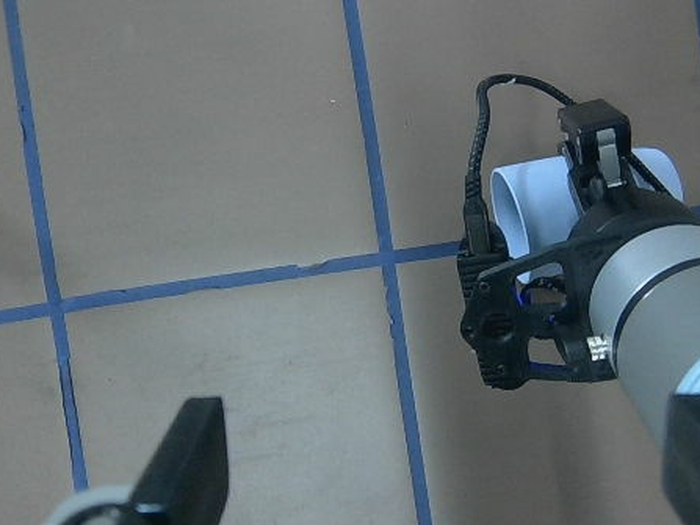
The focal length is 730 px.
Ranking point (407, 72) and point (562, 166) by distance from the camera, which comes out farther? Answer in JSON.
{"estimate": "point (407, 72)"}

